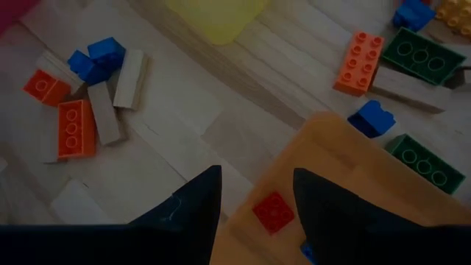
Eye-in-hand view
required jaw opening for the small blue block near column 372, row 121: 33 mm
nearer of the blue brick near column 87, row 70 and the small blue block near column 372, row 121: The small blue block
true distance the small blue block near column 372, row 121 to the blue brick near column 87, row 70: 313 mm
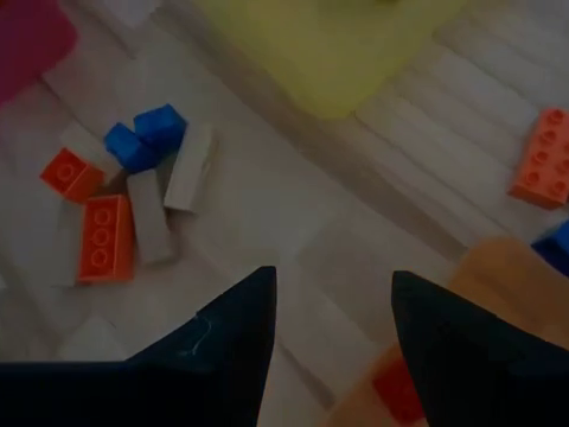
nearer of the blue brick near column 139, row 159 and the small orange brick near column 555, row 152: The small orange brick
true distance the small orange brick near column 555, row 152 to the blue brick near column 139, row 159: 303 mm
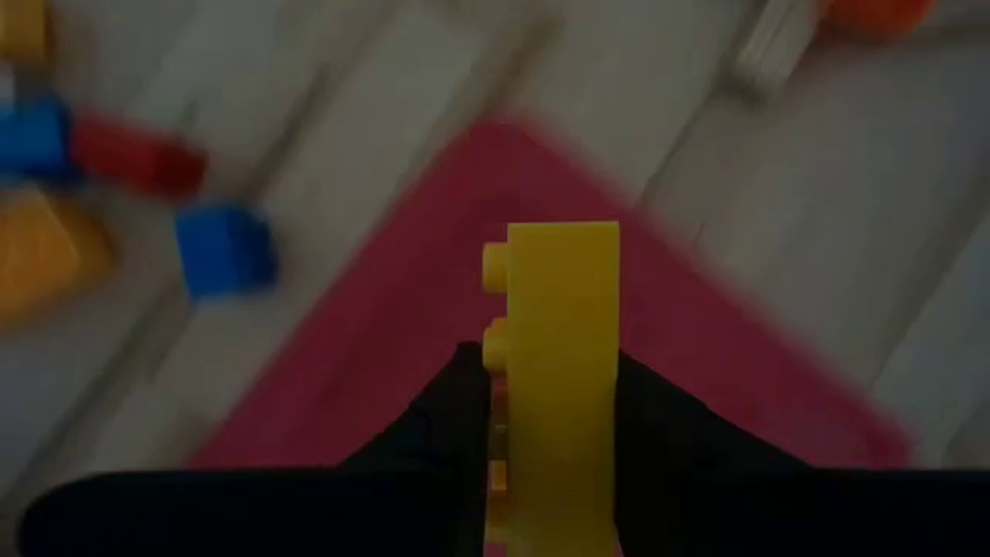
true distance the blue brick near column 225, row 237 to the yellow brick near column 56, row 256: 70 mm
